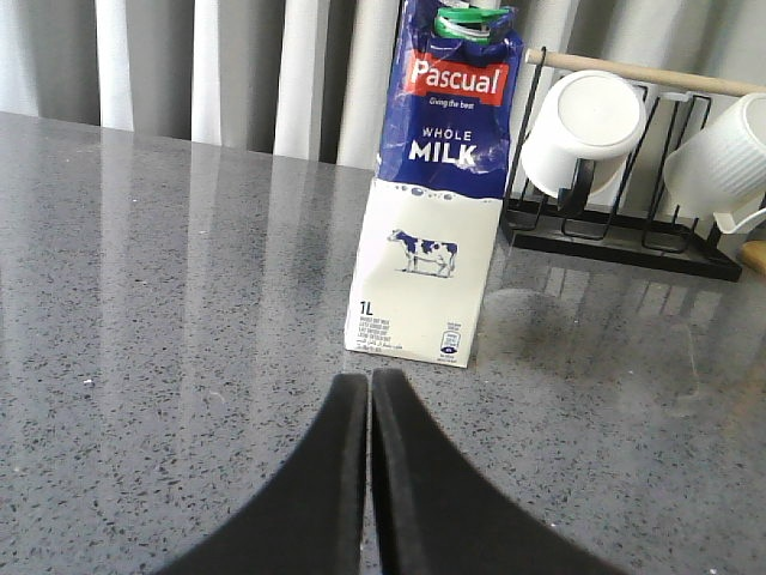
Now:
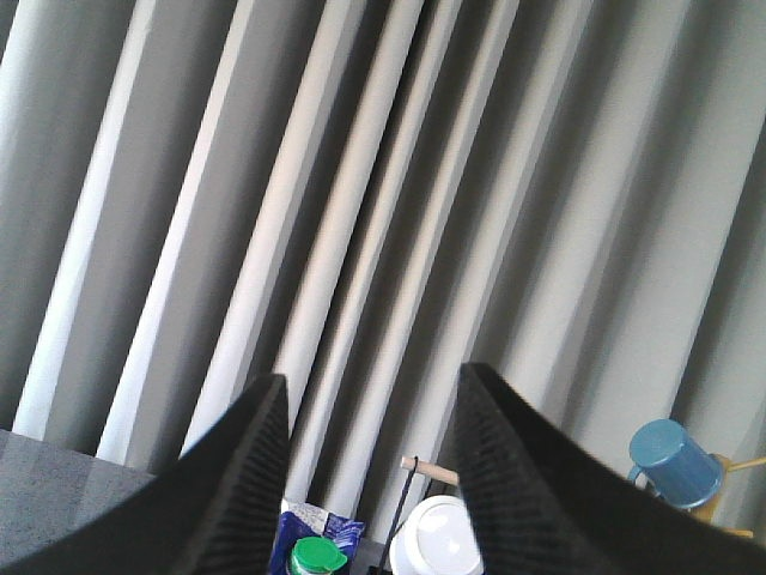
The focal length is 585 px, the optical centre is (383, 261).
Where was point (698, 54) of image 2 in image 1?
out of view
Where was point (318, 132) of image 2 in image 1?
out of view
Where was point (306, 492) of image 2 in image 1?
hidden
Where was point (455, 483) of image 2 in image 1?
[591, 65]
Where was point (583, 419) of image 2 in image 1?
[733, 17]
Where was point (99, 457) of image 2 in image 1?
[196, 140]
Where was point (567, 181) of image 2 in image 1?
out of view
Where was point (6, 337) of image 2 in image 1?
[65, 27]
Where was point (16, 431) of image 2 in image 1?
[106, 125]
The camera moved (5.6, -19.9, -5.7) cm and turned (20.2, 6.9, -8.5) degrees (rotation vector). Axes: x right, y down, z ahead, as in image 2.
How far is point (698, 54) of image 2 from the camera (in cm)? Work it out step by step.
Match in image 1: out of view, so can't triangulate
Depth by eye ≈ 83.1 cm
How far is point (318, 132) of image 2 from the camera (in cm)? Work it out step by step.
Match in image 1: out of view, so can't triangulate
Depth by eye ≈ 79.4 cm
